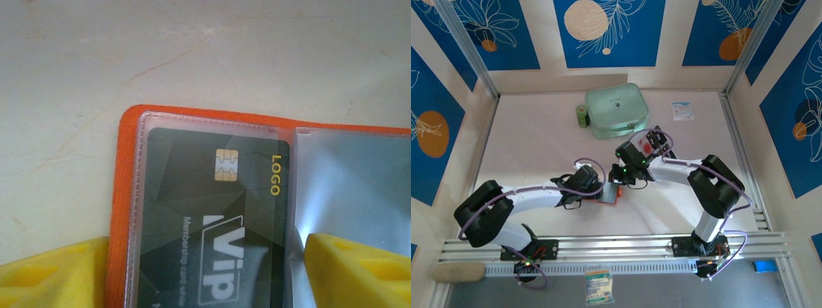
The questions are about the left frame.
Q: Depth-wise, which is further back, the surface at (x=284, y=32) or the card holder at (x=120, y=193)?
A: The surface at (x=284, y=32)
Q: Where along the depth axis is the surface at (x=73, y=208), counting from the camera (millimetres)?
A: Around 91 mm
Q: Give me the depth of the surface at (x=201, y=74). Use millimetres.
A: Around 101 mm
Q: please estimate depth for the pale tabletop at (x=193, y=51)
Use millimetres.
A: Around 101 mm
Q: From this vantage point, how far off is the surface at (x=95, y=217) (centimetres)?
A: Around 9.2 cm
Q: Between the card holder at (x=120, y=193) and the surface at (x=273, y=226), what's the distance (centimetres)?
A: Around 5.6 cm
